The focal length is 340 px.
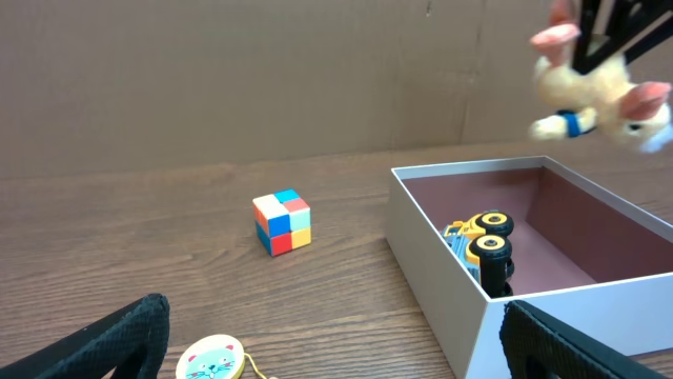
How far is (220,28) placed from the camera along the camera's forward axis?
497 millimetres

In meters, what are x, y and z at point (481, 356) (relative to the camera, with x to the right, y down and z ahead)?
(0.097, 0.112, 0.230)

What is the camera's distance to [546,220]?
0.404 metres

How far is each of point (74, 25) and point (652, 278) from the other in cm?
67.6

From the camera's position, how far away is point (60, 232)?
0.418m

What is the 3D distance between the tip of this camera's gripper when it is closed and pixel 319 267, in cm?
27.3

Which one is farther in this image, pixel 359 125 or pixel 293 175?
pixel 359 125

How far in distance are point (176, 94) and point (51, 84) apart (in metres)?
0.169

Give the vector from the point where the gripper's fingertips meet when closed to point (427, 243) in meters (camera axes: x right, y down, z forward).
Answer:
(0.077, 0.011, 0.194)

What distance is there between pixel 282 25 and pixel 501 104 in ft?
1.399

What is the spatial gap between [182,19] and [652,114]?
1.799 feet

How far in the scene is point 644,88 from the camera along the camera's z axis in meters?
0.264

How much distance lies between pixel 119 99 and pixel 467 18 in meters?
0.567

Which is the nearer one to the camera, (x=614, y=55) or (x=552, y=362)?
(x=552, y=362)

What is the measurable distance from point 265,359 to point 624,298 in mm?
260

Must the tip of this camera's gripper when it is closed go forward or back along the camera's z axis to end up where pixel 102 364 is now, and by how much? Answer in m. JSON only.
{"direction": "back", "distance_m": 0.026}

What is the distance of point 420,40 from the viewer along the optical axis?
0.561 metres

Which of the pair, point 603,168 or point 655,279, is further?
point 603,168

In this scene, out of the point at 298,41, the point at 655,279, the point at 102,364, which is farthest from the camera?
the point at 298,41

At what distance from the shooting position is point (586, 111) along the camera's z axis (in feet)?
0.945

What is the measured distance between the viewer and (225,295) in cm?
33.0

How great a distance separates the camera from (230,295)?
0.330 metres

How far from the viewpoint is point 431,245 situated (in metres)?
0.279

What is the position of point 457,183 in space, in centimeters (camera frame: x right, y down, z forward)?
(13.7, -0.8, 38.8)

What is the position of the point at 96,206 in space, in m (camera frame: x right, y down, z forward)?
(-0.335, 0.022, 0.470)

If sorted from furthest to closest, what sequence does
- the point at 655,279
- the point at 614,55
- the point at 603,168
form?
the point at 603,168, the point at 614,55, the point at 655,279

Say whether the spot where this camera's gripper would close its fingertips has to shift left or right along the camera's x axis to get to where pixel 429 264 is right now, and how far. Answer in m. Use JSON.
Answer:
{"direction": "right", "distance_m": 0.079}
